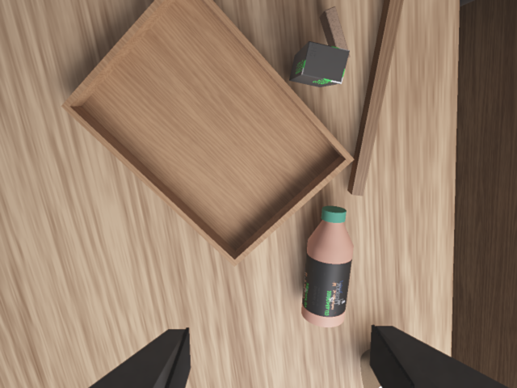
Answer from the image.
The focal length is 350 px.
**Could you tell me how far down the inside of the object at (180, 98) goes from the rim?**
2.8 cm.

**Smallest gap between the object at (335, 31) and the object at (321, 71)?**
0.8 cm.

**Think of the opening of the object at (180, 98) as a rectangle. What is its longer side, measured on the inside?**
26.3 cm.

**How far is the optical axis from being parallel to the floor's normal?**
15°.

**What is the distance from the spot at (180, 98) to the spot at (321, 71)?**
18.1 cm.

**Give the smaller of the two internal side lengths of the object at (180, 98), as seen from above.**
18.7 cm.

